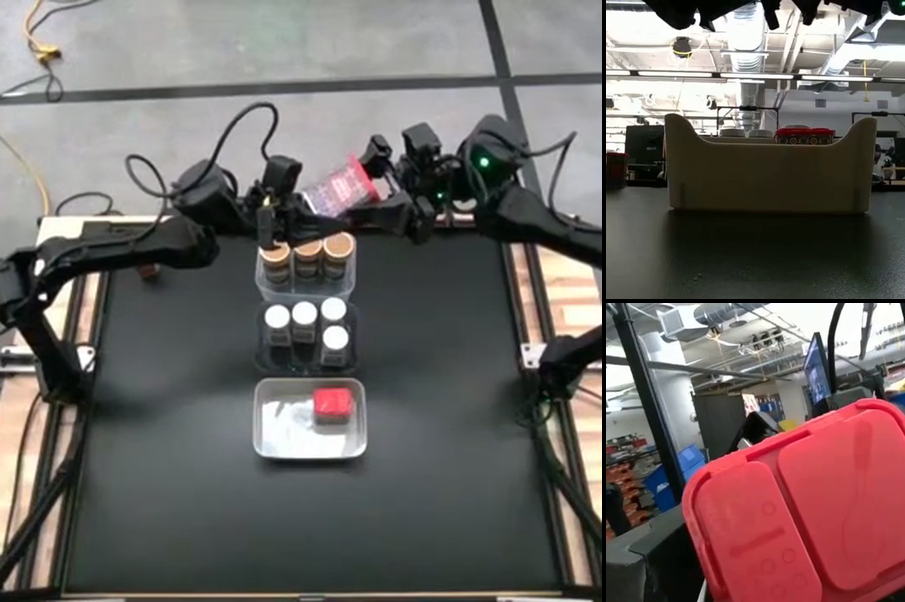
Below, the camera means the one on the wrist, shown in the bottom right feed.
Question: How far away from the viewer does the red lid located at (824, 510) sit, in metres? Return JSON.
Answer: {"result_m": 0.064}

